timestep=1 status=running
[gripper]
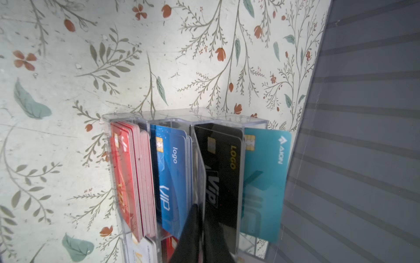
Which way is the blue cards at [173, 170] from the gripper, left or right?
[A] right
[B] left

[B]

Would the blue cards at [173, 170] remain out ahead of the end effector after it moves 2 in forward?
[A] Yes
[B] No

[B]

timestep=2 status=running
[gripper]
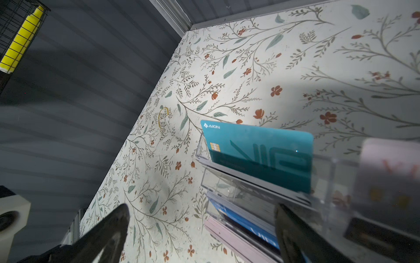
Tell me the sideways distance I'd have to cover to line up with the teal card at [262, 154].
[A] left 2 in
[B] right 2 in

[B]

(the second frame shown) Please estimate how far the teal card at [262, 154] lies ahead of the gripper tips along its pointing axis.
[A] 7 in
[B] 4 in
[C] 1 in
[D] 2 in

[C]

